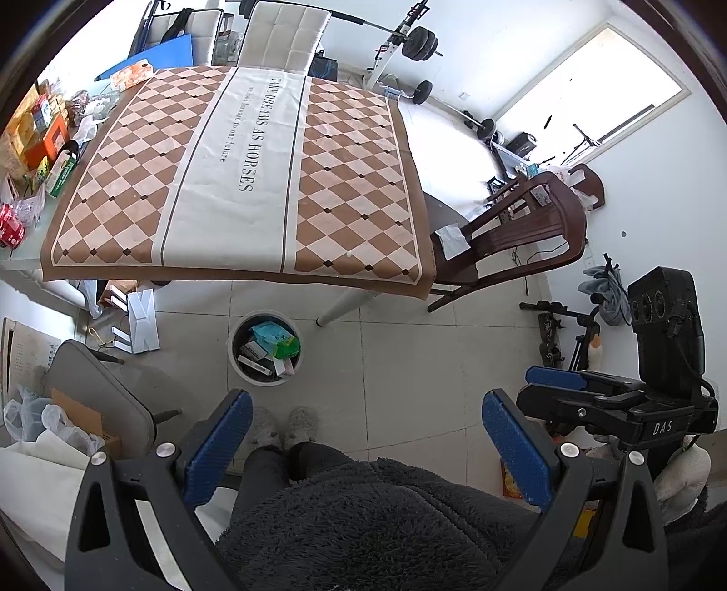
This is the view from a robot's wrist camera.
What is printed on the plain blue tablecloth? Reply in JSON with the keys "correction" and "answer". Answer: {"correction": "The tablecloth is not plain blue; it has a brown and cream diamond pattern with a pale band down the middle.", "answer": "The pale band has printed words that include 'AS HORSES'."}
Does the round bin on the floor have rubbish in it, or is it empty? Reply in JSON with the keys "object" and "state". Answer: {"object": "round bin", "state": "has rubbish in it"}
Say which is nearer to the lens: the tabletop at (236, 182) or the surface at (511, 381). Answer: The tabletop at (236, 182)
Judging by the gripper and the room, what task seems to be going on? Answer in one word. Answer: Tidying
